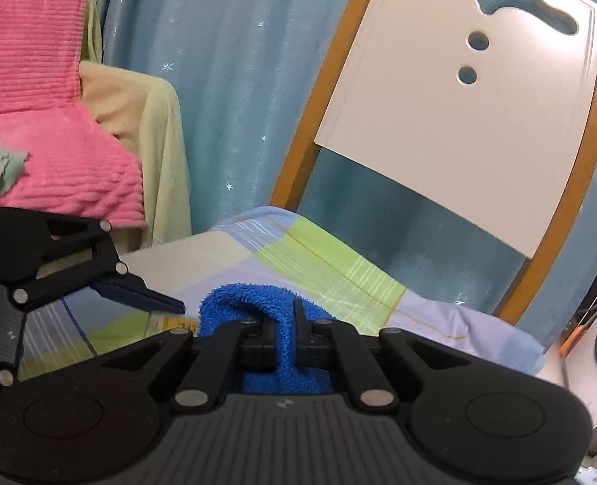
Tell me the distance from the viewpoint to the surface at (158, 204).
21.1 inches
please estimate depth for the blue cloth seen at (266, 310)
4.3 inches
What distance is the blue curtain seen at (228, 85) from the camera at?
23.6 inches
